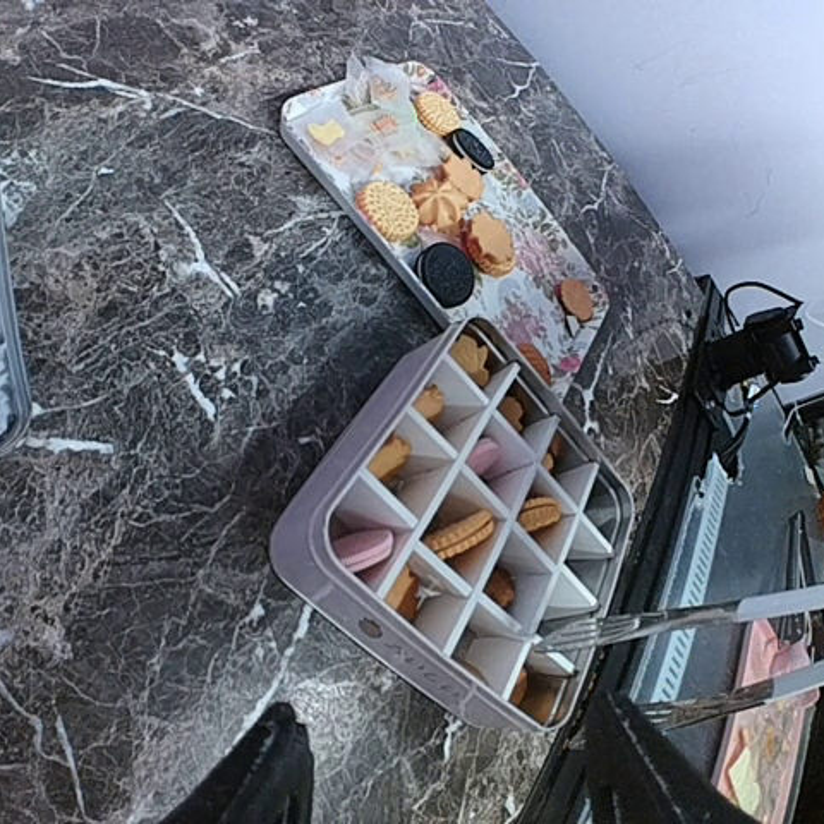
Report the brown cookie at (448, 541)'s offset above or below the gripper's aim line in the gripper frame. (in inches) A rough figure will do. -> 4in down
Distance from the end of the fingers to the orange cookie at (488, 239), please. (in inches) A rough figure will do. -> 16in
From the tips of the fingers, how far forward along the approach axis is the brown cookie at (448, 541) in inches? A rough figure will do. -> 7in
